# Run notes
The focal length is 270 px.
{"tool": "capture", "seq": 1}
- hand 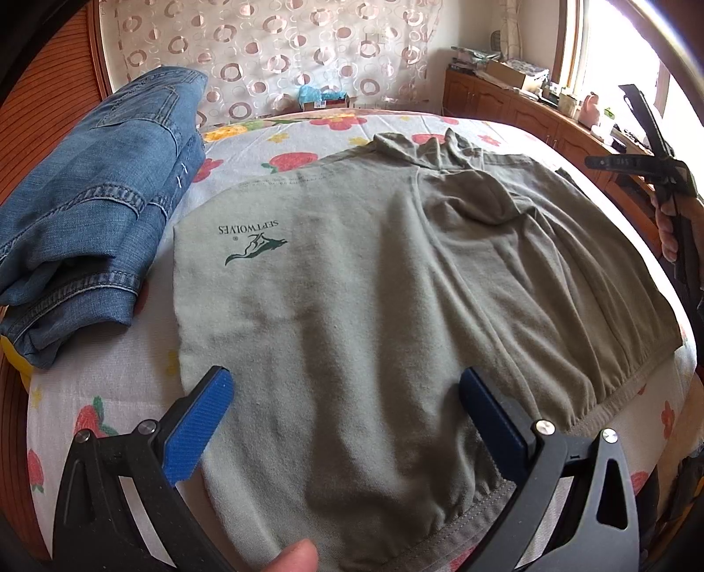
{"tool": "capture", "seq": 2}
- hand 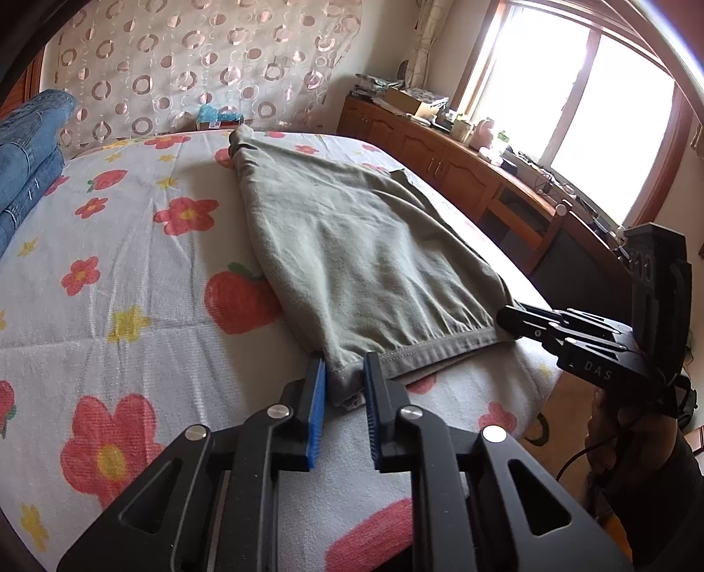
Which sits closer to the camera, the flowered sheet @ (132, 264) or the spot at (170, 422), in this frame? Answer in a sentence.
The flowered sheet @ (132, 264) and the spot at (170, 422) differ in depth, and the closer of them is the spot at (170, 422).
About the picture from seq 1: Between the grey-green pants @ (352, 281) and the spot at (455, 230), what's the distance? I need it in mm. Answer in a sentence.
From the grey-green pants @ (352, 281) to the spot at (455, 230) it is 76 millimetres.
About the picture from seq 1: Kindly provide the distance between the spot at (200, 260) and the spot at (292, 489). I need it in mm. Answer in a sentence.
The estimated distance from the spot at (292, 489) to the spot at (200, 260) is 116 millimetres.
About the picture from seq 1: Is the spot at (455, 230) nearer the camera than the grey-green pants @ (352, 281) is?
No
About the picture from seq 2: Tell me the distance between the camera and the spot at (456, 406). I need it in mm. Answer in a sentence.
Looking through the camera, the spot at (456, 406) is about 134 millimetres away.
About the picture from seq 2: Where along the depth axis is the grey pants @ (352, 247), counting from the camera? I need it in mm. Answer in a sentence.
The range from the camera to the grey pants @ (352, 247) is 187 millimetres.
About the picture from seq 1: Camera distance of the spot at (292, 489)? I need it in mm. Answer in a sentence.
Relative to the camera, the spot at (292, 489) sits at a depth of 80 millimetres.
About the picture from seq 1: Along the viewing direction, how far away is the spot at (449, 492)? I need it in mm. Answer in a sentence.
From the look of it, the spot at (449, 492) is 74 millimetres from the camera.
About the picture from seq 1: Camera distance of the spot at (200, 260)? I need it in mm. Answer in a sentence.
In camera coordinates, the spot at (200, 260) has a depth of 128 millimetres.
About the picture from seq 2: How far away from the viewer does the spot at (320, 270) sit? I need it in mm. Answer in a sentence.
From where the picture was taken, the spot at (320, 270) is about 161 millimetres away.
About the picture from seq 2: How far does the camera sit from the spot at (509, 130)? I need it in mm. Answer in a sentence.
The camera sees the spot at (509, 130) at a depth of 1211 millimetres.
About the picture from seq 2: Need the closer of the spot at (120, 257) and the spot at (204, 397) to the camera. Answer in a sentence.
Of the spot at (120, 257) and the spot at (204, 397), nearest the camera position is the spot at (204, 397).
